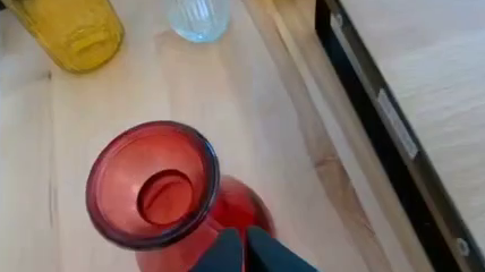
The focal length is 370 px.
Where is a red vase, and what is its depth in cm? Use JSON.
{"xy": [164, 202], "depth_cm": 12.2}
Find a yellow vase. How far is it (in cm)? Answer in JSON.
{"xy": [60, 7], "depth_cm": 24.0}
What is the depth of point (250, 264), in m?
0.09
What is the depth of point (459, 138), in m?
0.15
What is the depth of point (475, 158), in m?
0.15
